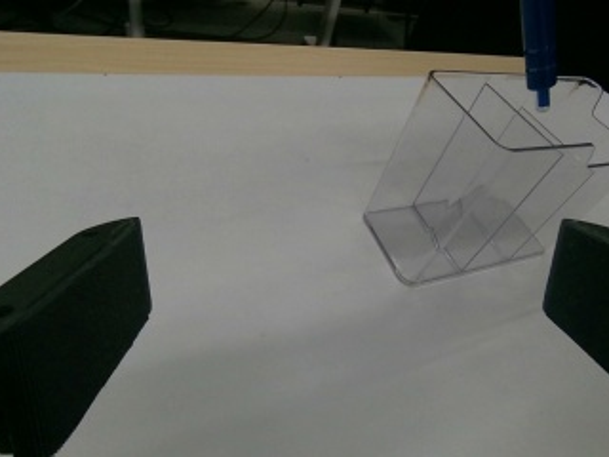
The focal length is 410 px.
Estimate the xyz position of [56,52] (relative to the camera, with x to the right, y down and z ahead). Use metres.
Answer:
(-0.205, -0.146, 0.347)

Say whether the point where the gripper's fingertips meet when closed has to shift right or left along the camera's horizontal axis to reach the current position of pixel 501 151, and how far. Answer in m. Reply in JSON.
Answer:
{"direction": "right", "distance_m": 0.067}

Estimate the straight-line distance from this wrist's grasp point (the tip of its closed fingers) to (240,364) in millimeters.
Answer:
101

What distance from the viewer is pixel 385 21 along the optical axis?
215.3cm

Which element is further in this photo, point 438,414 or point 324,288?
point 324,288

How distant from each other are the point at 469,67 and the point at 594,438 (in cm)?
45.2

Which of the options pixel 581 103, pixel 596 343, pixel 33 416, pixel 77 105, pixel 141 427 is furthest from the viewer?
pixel 77 105

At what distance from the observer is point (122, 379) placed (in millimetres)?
173

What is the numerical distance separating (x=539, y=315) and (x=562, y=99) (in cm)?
13.6

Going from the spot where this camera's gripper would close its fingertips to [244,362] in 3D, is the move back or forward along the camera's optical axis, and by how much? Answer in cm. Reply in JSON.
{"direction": "forward", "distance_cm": 7.5}

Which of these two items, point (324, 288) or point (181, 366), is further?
point (324, 288)

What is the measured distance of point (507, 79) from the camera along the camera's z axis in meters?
0.22

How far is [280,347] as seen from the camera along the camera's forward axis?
0.20m

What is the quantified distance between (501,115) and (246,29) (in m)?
1.77

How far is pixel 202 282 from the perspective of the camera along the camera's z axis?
0.21 meters

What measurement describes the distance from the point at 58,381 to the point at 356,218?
216 millimetres

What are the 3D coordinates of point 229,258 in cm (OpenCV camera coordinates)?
(-4.0, 1.6, 22.4)

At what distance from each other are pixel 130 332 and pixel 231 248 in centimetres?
14.4

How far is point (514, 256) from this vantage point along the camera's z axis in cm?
26.2

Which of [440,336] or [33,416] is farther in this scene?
[440,336]

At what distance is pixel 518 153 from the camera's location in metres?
0.17

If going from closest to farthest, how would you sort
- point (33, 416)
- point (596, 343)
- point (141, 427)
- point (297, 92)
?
point (33, 416) < point (596, 343) < point (141, 427) < point (297, 92)

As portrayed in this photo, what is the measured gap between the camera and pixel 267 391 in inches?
7.16

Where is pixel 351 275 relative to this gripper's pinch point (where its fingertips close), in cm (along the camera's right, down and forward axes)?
(1.3, 1.9, 12.2)

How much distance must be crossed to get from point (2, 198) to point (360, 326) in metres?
0.20

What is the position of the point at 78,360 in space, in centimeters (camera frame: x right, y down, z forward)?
(-3.8, 2.2, 7.0)

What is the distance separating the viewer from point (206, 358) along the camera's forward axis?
186 mm
